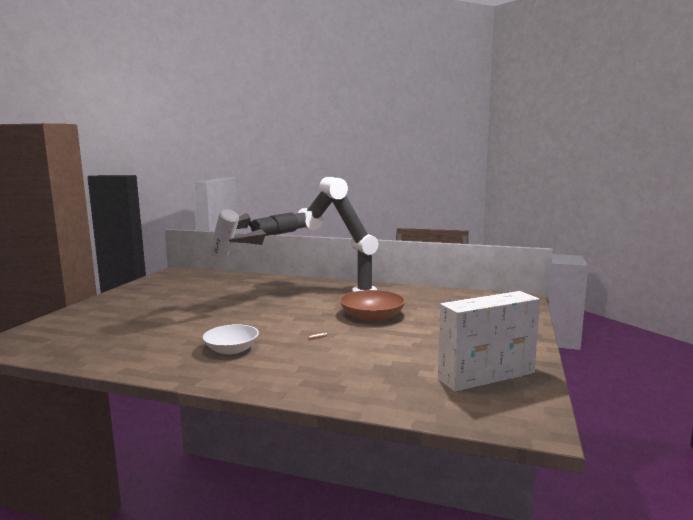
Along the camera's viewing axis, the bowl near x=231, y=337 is 1.34 metres out.
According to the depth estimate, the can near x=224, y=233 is 1.37 metres from the camera.
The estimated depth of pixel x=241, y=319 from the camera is 1.51 metres.
